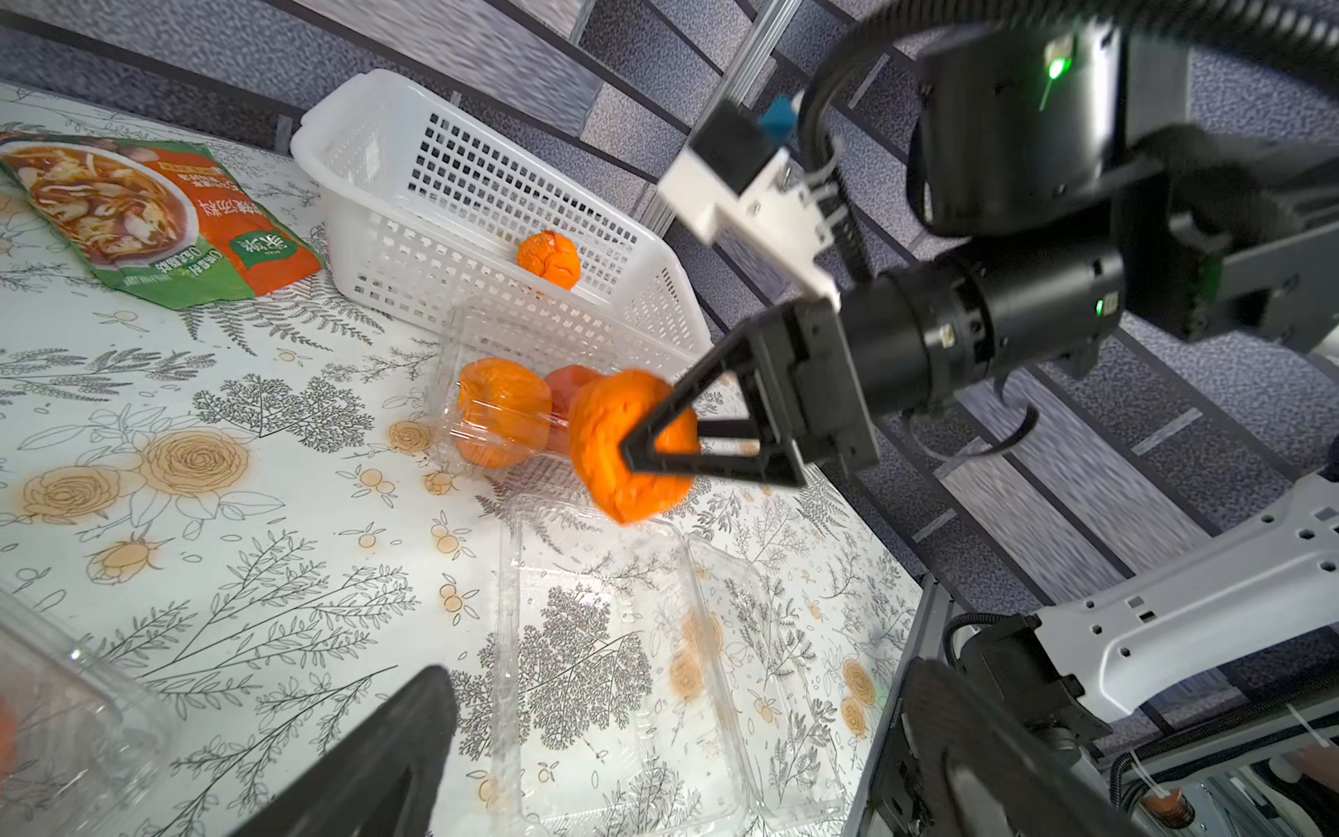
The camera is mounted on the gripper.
**Question:** What horizontal direction, left or right, takes the orange at (x=504, y=405) to the green packet in this picture? Answer in JSON.
**Answer:** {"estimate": "left"}

**Question:** Someone wants to drag the container at (x=434, y=196) to the green packet. Do they drag it right or left in the picture? Answer in JSON.
**Answer:** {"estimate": "left"}

**Question:** Is the orange at (x=504, y=405) too wide for fingers limited to a 10 centimetres opening? Answer in JSON.
**Answer:** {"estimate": false}

**Question:** To reach the orange at (x=504, y=405), which vertical direction in the picture must the container at (x=434, y=196) travel? Answer in JSON.
**Answer:** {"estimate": "down"}

